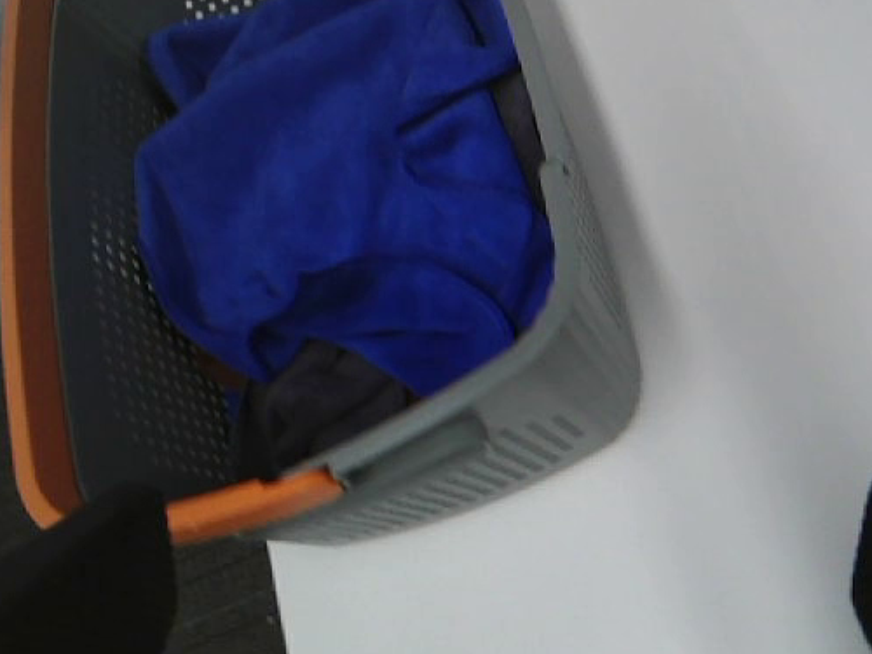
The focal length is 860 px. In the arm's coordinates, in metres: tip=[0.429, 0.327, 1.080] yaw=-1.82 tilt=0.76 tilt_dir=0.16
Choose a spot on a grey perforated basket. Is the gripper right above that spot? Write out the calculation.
Grey perforated basket: pixel (564, 374)
Going straight down, the gripper lands at: (742, 593)
Error right in the picture ≈ -0.053 m
Error up in the picture ≈ 0.082 m
Picture right, in the arm's axes = (cos(yaw), sin(yaw)) = (cos(-1.82), sin(-1.82)) = (-0.247, -0.969)
Picture up, in the arm's axes = (-sin(yaw), cos(yaw)) = (0.969, -0.247)
Move = error right · picture right + error up · picture up = -0.053 · (-0.247, -0.969) + 0.082 · (0.969, -0.247) = (0.093, 0.031) m
New position = tip + move = (0.429, 0.327) + (0.093, 0.031) = (0.522, 0.358) m
Length of the move = √(0.093² + 0.031²) = 0.098 m
Lined up (within 0.02 m)? 0.098 ≥ 0.02, so no
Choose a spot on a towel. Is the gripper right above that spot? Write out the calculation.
Towel: pixel (333, 199)
Going straight down, the gripper lands at: (742, 593)
Error right in the picture ≈ -0.218 m
Error up in the picture ≈ 0.223 m
Picture right, in the arm's axes = (cos(yaw), sin(yaw)) = (cos(-1.82), sin(-1.82)) = (-0.247, -0.969)
Picture up, in the arm's axes = (-sin(yaw), cos(yaw)) = (0.969, -0.247)
Move = error right · picture right + error up · picture up = -0.218 · (-0.247, -0.969) + 0.223 · (0.969, -0.247) = (0.270, 0.156) m
New position = tip + move = (0.429, 0.327) + (0.270, 0.156) = (0.699, 0.483) m
Length of the move = √(0.270² + 0.156²) = 0.312 m
Lined up (within 0.02 m)? 0.312 ≥ 0.02, so no
